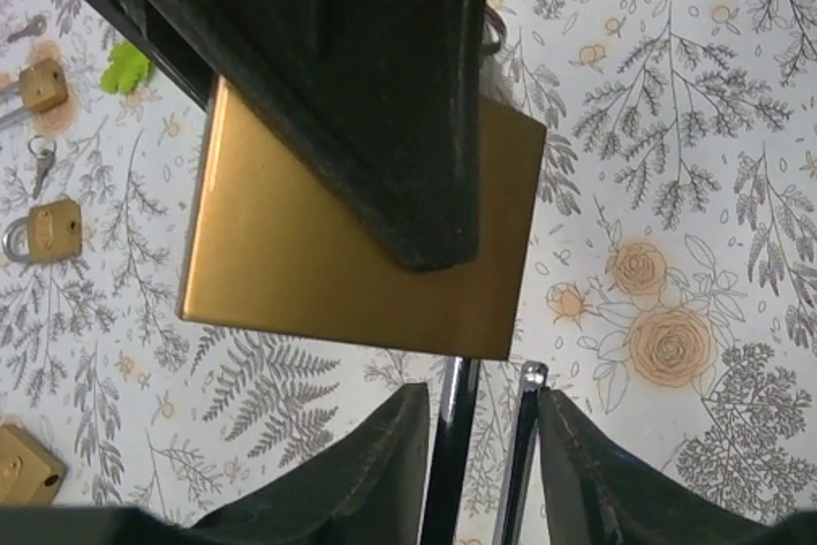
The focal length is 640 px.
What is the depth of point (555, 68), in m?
0.341
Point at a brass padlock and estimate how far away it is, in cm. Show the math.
Pixel: (50, 228)
Edge pixels: (36, 207), (49, 261)
Span in pixels = sqrt((49 - 36)^2 + (261 - 207)^2) = 56 px
Real span ≈ 3.7 cm
Depth = focal length * real span / span in pixels = 640 * 3.7 / 56 = 42.3 cm
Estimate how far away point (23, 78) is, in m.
0.429
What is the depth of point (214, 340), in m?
0.373
